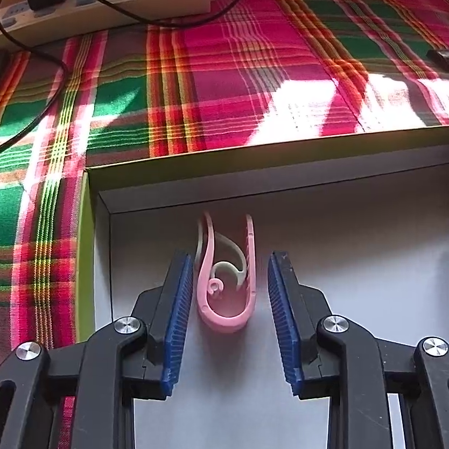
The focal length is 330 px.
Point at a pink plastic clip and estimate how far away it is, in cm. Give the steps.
Location: (224, 305)
Edge pixels: (199, 272), (255, 272)
Size in pixels = 255 - 199 = 56 px
Real size ≈ 2.1 cm
Distance = focal length * real size / size in pixels = 330 * 2.1 / 56 = 12.4 cm
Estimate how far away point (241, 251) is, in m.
0.140
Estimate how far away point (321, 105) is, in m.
0.198
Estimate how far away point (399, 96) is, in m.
0.209
